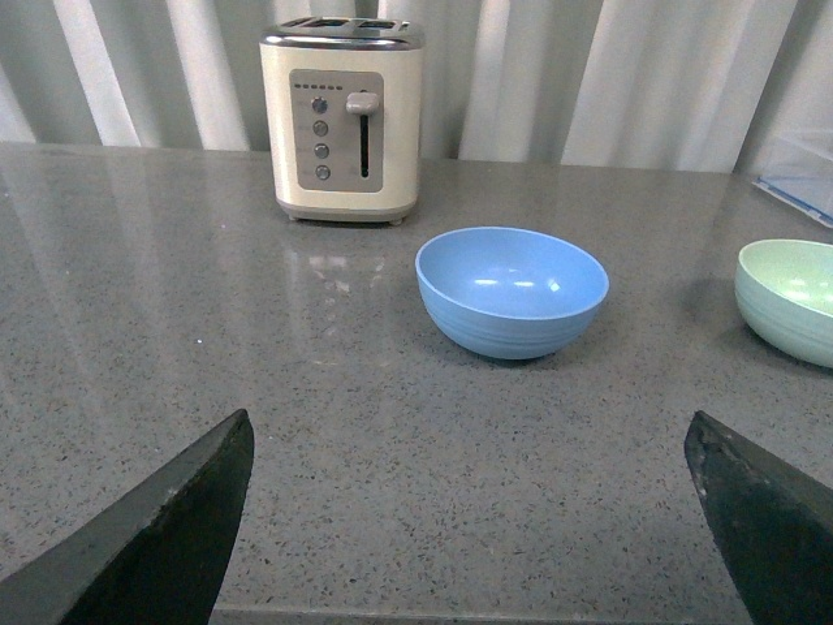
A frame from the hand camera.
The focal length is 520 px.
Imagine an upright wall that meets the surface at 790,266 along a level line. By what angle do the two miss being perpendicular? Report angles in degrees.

Approx. 62°

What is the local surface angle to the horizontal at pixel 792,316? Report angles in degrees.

Approx. 76°

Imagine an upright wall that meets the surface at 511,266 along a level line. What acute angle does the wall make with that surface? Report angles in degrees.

Approx. 26°

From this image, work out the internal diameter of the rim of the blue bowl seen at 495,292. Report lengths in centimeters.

Approx. 13.2 cm

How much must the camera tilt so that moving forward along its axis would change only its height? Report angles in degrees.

Approx. 58°

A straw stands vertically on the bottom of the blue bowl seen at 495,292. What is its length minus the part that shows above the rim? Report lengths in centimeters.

Approx. 5.4 cm

